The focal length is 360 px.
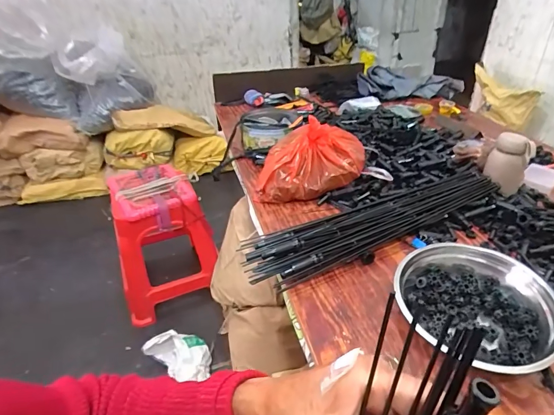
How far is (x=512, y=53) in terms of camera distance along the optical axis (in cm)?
200.2

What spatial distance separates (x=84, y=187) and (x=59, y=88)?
0.592 metres

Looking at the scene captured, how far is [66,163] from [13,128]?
0.305 meters

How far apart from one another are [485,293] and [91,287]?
1.695 metres

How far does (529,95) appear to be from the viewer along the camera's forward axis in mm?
1776

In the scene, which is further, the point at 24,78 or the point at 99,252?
the point at 24,78

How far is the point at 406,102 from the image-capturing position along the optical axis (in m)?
1.426

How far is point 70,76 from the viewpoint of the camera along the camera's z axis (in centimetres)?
218.9

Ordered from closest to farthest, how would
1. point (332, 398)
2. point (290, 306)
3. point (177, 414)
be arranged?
point (332, 398), point (177, 414), point (290, 306)

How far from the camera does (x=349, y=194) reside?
0.793 metres

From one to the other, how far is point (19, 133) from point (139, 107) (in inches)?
25.39

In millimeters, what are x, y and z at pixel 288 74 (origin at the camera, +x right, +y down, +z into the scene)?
(52, -538, 1451)

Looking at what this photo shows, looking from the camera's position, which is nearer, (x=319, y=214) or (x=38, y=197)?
(x=319, y=214)

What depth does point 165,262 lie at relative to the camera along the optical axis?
177.6 cm

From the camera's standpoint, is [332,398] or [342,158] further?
[342,158]

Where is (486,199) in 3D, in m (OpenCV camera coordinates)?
(0.444, -0.017, 0.719)

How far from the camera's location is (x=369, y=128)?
1.094m

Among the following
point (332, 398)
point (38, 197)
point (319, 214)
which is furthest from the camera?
point (38, 197)

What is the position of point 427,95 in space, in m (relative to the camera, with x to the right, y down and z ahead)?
(0.642, -0.476, 1.472)

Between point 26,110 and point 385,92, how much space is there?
200.2 cm

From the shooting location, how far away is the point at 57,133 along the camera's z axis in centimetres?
217.4

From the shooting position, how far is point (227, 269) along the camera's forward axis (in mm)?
1148

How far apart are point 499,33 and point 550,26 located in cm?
32.7
